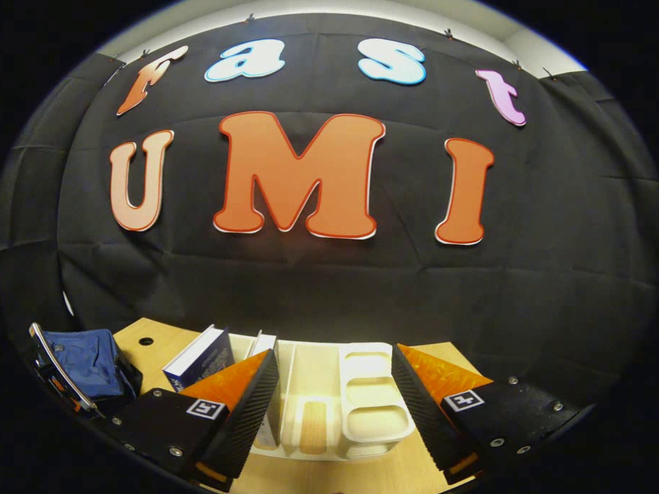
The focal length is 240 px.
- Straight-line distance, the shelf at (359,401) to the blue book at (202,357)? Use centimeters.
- 23.0 cm.
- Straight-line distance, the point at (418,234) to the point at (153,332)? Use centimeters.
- 85.7 cm.
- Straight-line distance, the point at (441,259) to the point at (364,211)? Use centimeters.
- 23.0 cm.
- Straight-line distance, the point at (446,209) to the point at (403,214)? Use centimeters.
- 11.0 cm.
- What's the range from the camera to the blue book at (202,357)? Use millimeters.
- 235 mm.
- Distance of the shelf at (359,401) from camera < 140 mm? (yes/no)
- No.
